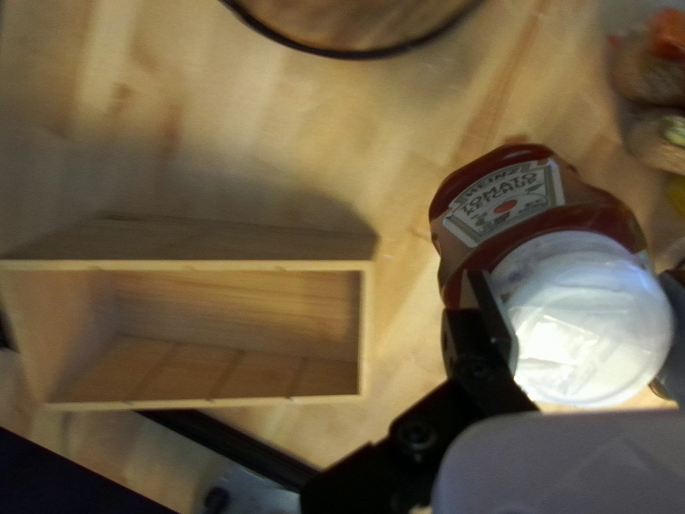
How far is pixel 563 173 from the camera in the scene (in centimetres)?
20.2

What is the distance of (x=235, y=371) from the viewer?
1.439 feet

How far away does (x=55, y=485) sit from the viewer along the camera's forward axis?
614 millimetres

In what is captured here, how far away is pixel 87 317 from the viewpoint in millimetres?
438

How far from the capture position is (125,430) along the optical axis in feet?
1.815

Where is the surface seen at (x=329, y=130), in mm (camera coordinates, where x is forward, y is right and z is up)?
(389, -10, 98)

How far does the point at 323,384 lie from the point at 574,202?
29.9 cm

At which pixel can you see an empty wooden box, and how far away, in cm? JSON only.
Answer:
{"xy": [204, 266], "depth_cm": 35.9}

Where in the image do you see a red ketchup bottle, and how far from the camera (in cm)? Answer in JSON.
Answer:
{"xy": [537, 205], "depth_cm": 17.7}

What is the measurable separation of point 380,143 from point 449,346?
0.279 metres

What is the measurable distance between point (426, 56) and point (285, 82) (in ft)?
0.351

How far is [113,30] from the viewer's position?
392mm

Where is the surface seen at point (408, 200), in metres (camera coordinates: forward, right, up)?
(0.398, 0.053, 0.045)

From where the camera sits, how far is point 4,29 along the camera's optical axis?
0.408 meters

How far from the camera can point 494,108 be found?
1.180ft

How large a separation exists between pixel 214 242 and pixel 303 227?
75 millimetres

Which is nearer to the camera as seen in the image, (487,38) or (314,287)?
(487,38)

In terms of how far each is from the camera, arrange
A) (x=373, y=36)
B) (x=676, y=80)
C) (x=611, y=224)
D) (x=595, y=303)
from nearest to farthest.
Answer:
1. (x=595, y=303)
2. (x=611, y=224)
3. (x=676, y=80)
4. (x=373, y=36)

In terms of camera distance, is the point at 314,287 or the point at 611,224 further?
the point at 314,287
